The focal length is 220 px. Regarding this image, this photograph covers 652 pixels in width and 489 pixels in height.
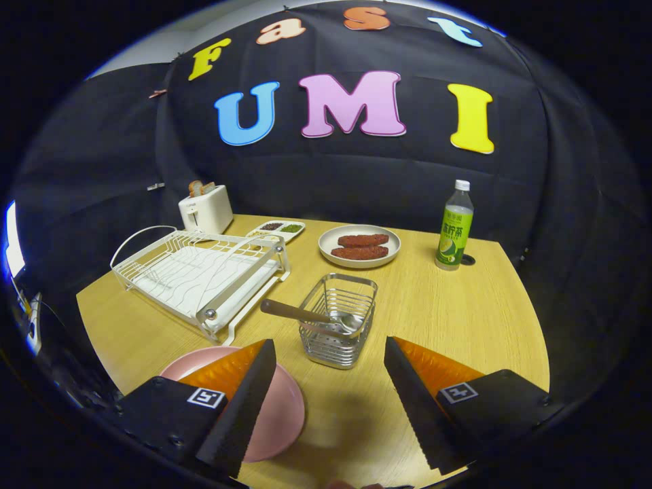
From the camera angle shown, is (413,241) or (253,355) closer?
(253,355)

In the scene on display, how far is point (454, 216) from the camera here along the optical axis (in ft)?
1.27

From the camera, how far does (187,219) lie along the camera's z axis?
60.0cm

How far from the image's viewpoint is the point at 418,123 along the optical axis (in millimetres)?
558

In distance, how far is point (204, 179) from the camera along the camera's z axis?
0.91 meters

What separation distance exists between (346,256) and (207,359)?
367mm

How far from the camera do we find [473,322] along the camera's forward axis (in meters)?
0.29

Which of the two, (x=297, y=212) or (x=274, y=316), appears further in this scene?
(x=297, y=212)

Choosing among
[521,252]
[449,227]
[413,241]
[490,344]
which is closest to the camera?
[490,344]

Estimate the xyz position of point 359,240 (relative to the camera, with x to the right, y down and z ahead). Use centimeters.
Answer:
(8.5, -1.3, 55.7)

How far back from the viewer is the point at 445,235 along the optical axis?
1.368 feet

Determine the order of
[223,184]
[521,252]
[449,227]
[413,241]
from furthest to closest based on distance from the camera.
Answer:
[223,184] > [521,252] > [413,241] > [449,227]

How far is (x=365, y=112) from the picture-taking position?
58.7 centimetres

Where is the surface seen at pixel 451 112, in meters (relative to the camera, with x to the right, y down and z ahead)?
(0.392, -0.491, 0.500)

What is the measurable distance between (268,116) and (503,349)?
0.99 meters

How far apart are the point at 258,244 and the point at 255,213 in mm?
495

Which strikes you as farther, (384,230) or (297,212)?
(297,212)

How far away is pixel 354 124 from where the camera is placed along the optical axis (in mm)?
618

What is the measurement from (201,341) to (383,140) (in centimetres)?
76.0

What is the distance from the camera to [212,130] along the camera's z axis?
0.76 metres

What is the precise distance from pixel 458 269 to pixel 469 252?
0.11 meters

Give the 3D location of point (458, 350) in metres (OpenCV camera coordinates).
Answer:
(0.192, 0.174, 0.246)

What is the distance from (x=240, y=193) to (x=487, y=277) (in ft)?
3.06
